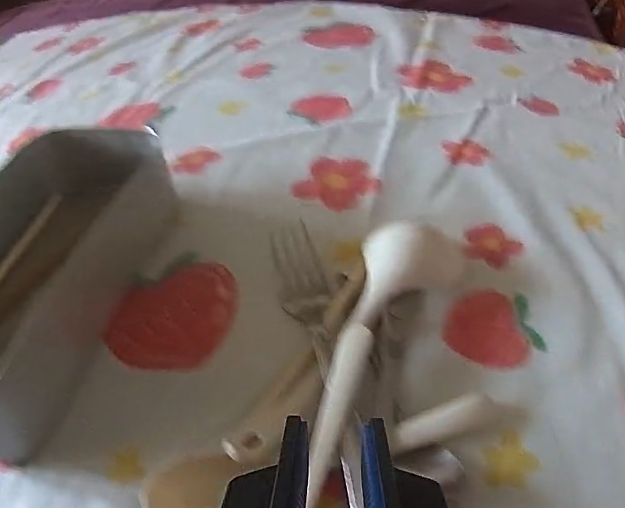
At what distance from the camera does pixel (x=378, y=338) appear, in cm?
About 24.5 centimeters from the camera.
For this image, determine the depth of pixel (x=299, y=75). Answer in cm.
I'd say 45.8 centimeters.
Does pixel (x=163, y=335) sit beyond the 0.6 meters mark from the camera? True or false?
false
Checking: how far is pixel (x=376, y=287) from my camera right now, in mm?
The camera is 251 millimeters from pixel (x=376, y=287).
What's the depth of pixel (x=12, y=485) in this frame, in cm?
I'd say 20.3 centimeters.
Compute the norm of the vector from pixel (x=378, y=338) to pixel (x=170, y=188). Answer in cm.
roughly 16.0 centimeters
